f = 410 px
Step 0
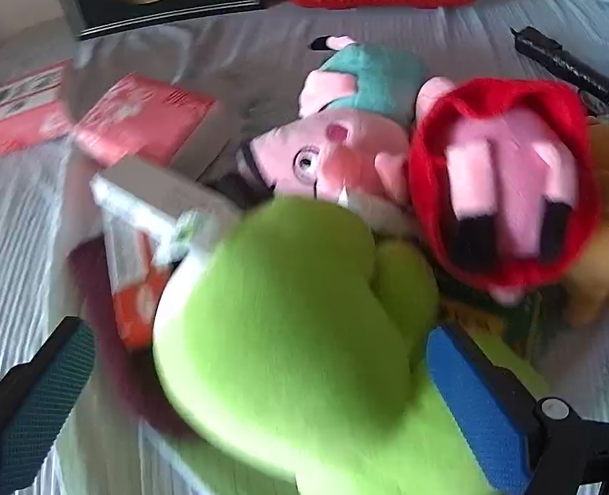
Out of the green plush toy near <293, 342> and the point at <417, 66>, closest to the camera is the green plush toy near <293, 342>.
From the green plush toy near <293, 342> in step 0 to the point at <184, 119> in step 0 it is two hundred thirty-five millimetres.
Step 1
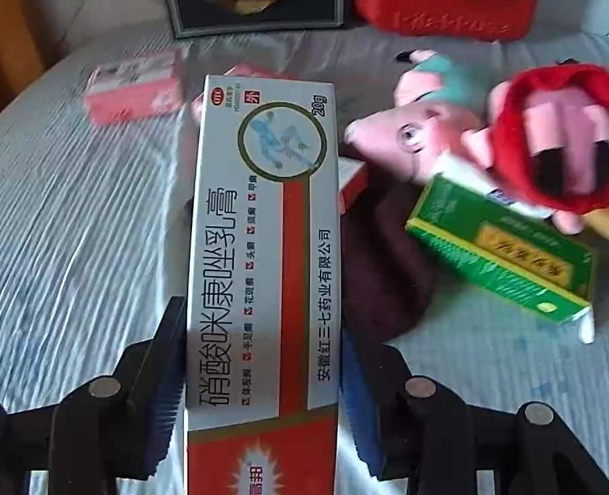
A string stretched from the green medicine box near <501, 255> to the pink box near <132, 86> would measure four hundred three millimetres.
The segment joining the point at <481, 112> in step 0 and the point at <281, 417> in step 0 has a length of one hundred sixty-six millimetres.
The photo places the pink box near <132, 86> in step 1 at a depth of four hundred five millimetres.
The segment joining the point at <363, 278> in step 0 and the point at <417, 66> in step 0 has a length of two hundred twenty-two millimetres.
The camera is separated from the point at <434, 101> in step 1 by three hundred fifty millimetres.
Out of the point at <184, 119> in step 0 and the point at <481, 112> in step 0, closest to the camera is the point at <481, 112> in step 0.
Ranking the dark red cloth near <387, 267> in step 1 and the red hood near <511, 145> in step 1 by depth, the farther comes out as the dark red cloth.
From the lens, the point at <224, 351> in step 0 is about one hundred fifty-one millimetres away.
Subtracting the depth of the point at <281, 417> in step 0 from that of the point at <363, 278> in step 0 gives thirty-three millimetres.
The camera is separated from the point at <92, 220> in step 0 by three hundred fourteen millimetres.
